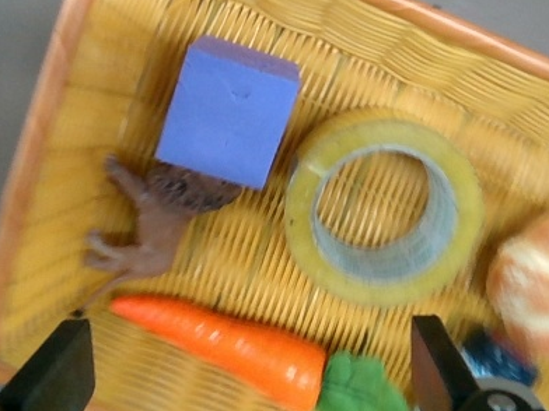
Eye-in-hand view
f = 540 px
Query: Would the tape at 395,273 have to move leftward in the image to sit directly above or below the purple foam cube at 237,91?
Result: yes
Query: If a divider were set up midway between the purple foam cube at 237,91 and the croissant at 545,273, which compartment would the croissant at 545,273 end up in, from the camera's view: right or left?
Result: right
Query: If this photo were printed on thin paper and viewed from the printed side, on which side would the tape at 395,273 be: right or left?
Result: right
Query: Turn the image a quarter turn anticlockwise: which of the purple foam cube at 237,91 or the tape at 395,273 is then nearer the left-hand edge?
Result: the purple foam cube
Query: If the picture were mirrored top-to-bottom, would the purple foam cube at 237,91 then sit nearer the bottom edge than the croissant at 545,273?
Result: yes
